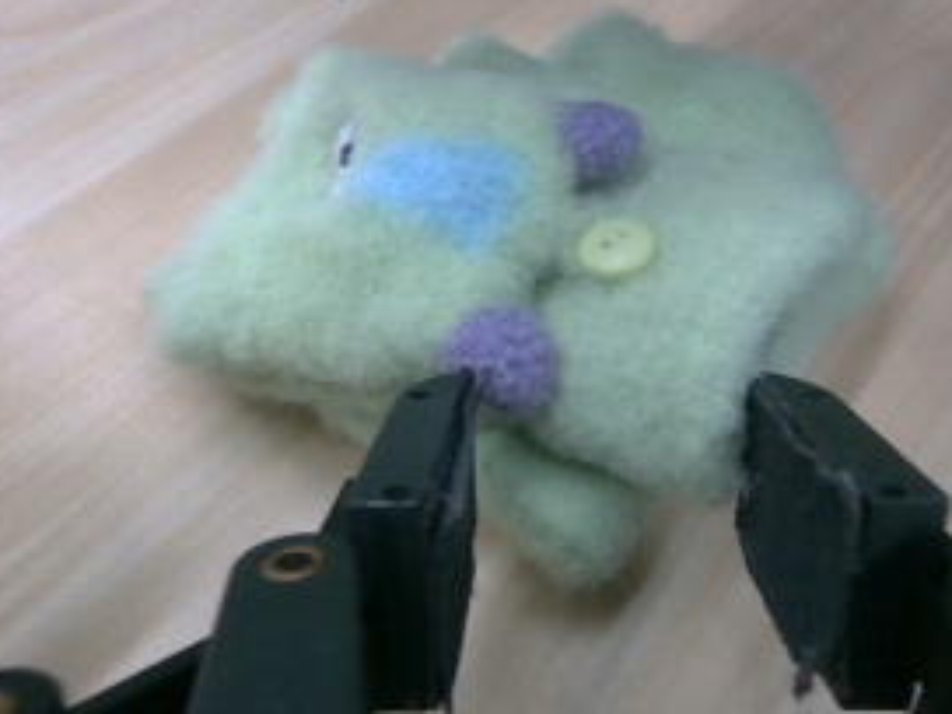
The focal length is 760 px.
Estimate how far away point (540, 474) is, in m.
0.112
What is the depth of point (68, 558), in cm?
12.5
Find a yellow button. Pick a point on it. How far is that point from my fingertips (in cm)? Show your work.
Where the fingertips would meet: at (614, 428), depth ~ 11.4 cm
Yellow button: at (617, 246), depth ~ 11.8 cm
Forward = object depth - fingertip depth = 11.8 - 11.4 = 0.4 cm
Right of the fingertips ~ 0.1 cm
Down from the fingertips ~ -2.8 cm
Total distance = sqrt(forward**2 + right**2 + down**2) = sqrt(0.4**2 + 0.1**2 + (-2.8)**2) = 2.8 cm
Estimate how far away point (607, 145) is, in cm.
12.1
